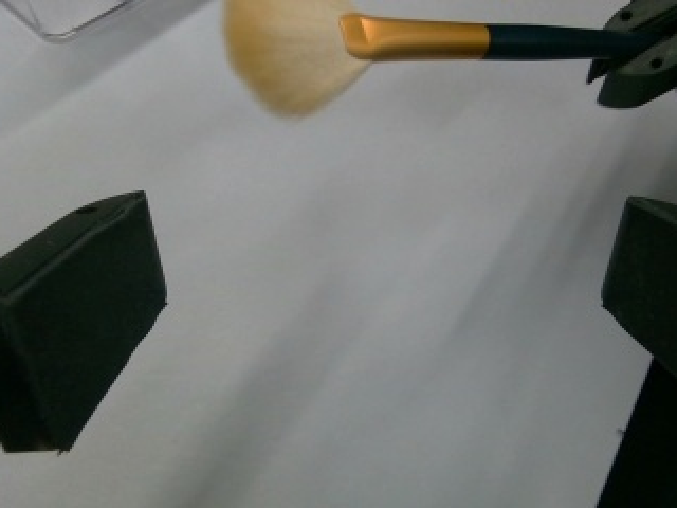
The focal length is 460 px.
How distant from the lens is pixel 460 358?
0.19 metres

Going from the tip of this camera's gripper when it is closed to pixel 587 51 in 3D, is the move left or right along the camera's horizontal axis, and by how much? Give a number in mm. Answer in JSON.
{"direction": "right", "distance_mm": 59}

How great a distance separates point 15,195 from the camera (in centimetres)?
18.5

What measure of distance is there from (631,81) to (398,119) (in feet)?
0.40

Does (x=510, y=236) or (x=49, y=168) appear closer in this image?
(x=49, y=168)

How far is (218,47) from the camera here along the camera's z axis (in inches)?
9.24

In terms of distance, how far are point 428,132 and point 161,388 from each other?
6.83 inches

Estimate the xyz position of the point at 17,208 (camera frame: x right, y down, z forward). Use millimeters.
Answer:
(-125, -18, 183)

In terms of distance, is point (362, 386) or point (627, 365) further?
point (627, 365)

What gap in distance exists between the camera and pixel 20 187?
0.614ft

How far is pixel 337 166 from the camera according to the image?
0.22 m

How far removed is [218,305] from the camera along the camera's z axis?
18.4 centimetres

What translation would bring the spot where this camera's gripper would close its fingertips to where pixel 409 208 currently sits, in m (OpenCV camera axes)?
(0.025, -0.017, 0.111)

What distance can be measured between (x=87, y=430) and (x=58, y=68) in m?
0.16

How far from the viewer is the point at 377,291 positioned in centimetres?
19.9

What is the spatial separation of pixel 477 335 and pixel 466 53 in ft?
0.43

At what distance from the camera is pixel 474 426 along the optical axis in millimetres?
184

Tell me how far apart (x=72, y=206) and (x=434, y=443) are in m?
0.17

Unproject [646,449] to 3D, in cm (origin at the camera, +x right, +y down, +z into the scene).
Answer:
(14.2, 9.0, 20.4)

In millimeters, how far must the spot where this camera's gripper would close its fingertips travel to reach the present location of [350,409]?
96

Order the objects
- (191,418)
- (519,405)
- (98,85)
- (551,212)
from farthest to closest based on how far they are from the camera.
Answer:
(551,212)
(98,85)
(519,405)
(191,418)

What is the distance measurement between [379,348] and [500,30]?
126 mm

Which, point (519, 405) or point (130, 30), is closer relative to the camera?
point (519, 405)

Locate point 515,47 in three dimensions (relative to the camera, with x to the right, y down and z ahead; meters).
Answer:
(0.042, -0.049, 0.107)

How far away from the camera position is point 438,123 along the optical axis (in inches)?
9.60

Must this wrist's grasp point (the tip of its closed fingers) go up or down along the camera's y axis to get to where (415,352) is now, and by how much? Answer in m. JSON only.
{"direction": "down", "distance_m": 0.046}

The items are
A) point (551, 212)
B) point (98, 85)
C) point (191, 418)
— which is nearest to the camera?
point (191, 418)
